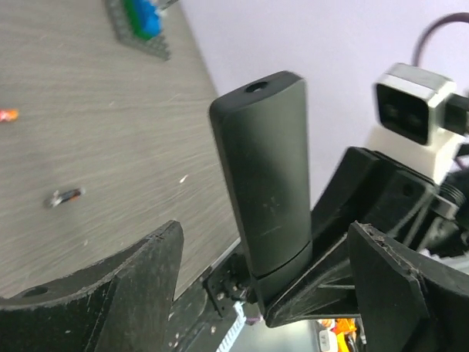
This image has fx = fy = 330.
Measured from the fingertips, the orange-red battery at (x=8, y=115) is 32.9 cm away.
